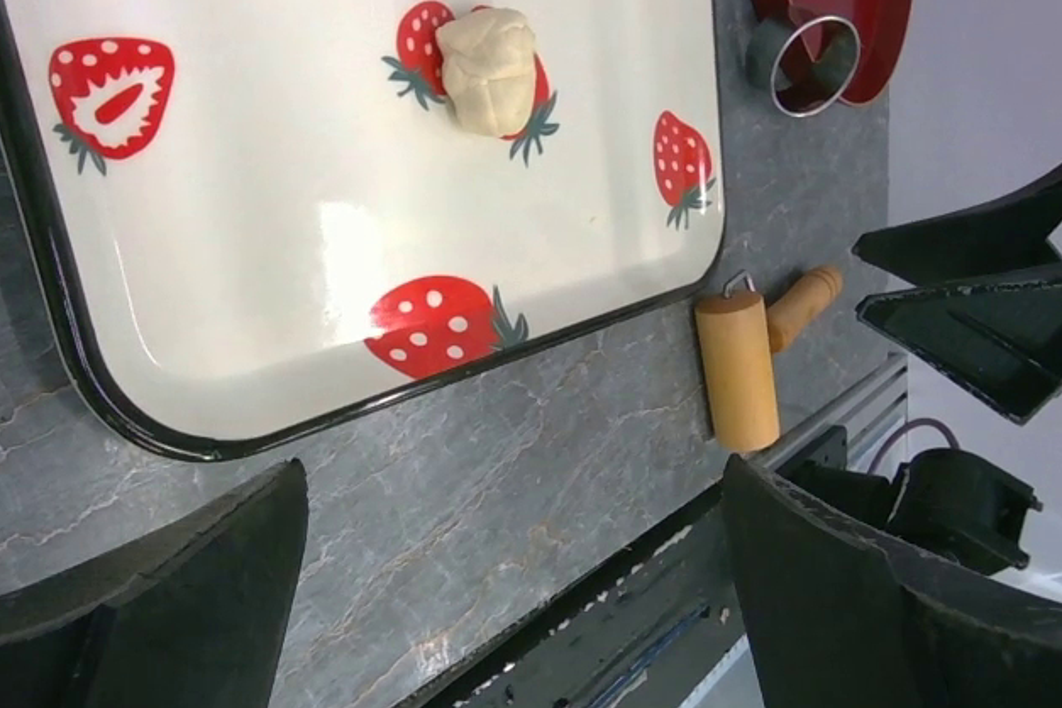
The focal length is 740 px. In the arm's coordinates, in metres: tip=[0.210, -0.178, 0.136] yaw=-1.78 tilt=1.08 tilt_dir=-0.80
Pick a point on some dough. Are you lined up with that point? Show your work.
Dough: at (485, 41)
Where the gripper would land if it went straight down: (249, 425)
Error right in the image: about 0.084 m
Error up in the image: about 0.137 m
Image right, in the arm's axes = (cos(yaw), sin(yaw)) = (cos(-1.78), sin(-1.78)) = (-0.208, -0.978)
Image up, in the arm's axes = (-sin(yaw), cos(yaw)) = (0.978, -0.208)
Move = error right * image right + error up * image up = 0.084 * (-0.208, -0.978) + 0.137 * (0.978, -0.208) = (0.117, -0.111) m
Goal = tip + move = (0.210, -0.178) + (0.117, -0.111) = (0.327, -0.289) m
Distance to move = sqrt(0.117^2 + (-0.111)^2) = 0.161 m
Lined up (within 0.02 m)? 0.161 >= 0.02, so no
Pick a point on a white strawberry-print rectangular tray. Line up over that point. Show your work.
White strawberry-print rectangular tray: at (310, 251)
Where the gripper would land if it went straight down: (249, 425)
Error right in the image: about 0.027 m
Error up in the image: about 0.057 m
Image right, in the arm's axes = (cos(yaw), sin(yaw)) = (cos(-1.78), sin(-1.78)) = (-0.208, -0.978)
Image up, in the arm's axes = (-sin(yaw), cos(yaw)) = (0.978, -0.208)
Move = error right * image right + error up * image up = 0.027 * (-0.208, -0.978) + 0.057 * (0.978, -0.208) = (0.050, -0.038) m
Goal = tip + move = (0.210, -0.178) + (0.050, -0.038) = (0.260, -0.216) m
Distance to move = sqrt(0.050^2 + (-0.038)^2) = 0.063 m
Lined up already (within 0.02 m)? 0.063 >= 0.02, so no
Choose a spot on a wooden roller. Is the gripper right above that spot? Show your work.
Wooden roller: at (730, 315)
Where the gripper would land if it went straight down: (249, 425)
Error right in the image: about 0.284 m
Error up in the image: about 0.040 m
Image right, in the arm's axes = (cos(yaw), sin(yaw)) = (cos(-1.78), sin(-1.78)) = (-0.208, -0.978)
Image up, in the arm's axes = (-sin(yaw), cos(yaw)) = (0.978, -0.208)
Move = error right * image right + error up * image up = 0.284 * (-0.208, -0.978) + 0.040 * (0.978, -0.208) = (-0.020, -0.286) m
Goal = tip + move = (0.210, -0.178) + (-0.020, -0.286) = (0.190, -0.464) m
Distance to move = sqrt((-0.020)^2 + (-0.286)^2) = 0.287 m
Lined up (within 0.02 m)? 0.287 >= 0.02, so no
